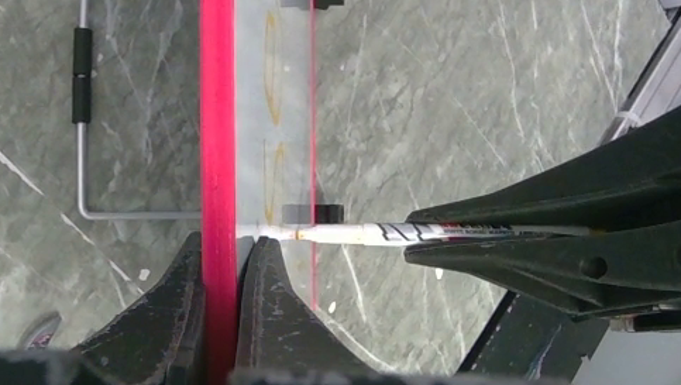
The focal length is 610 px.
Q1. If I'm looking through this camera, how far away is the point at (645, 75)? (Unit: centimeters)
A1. Approx. 69.3 centimeters

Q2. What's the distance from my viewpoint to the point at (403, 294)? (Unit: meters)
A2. Approx. 0.480 meters

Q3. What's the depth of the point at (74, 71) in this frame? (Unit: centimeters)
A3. Approx. 32.5 centimeters

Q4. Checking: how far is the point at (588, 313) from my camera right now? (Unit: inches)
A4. Approx. 10.6 inches

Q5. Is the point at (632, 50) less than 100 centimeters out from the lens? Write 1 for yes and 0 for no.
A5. 1

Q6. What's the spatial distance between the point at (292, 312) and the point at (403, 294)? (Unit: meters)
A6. Approx. 0.393 meters

